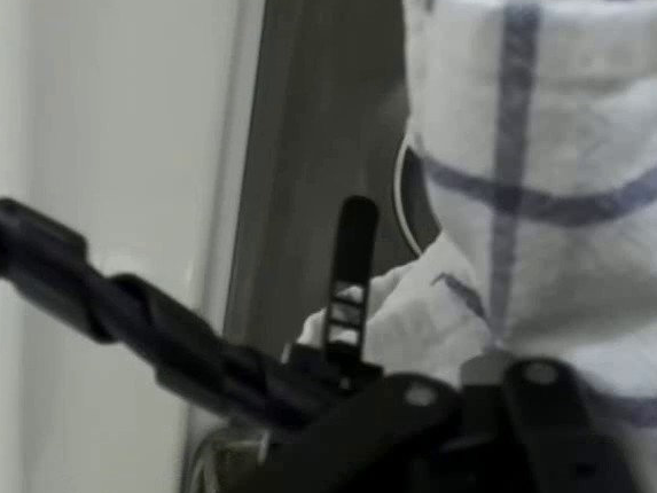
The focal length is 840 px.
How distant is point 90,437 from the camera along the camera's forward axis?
33.6cm

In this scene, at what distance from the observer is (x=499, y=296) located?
136 millimetres

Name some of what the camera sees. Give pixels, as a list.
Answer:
- tea towel [591, 102]

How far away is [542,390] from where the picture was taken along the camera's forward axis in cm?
12.1

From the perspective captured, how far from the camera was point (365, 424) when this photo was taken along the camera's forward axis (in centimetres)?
11.3

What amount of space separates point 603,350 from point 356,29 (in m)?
0.190

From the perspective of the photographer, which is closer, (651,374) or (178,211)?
(651,374)

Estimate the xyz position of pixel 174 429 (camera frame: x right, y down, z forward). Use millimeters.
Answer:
(-60, 73, 344)

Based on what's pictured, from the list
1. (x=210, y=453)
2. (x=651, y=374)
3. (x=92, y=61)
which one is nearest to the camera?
(x=651, y=374)

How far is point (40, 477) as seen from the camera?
0.338 metres

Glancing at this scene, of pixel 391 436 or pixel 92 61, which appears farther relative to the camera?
pixel 92 61

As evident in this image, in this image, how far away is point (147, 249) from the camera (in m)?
0.307

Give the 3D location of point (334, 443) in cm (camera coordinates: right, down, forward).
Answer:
(0.1, 2.6, 11.0)

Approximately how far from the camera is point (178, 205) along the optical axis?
0.305 meters

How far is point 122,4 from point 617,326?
0.196 metres

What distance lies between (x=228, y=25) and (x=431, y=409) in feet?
0.641

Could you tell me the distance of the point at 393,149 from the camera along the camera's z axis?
0.316 m
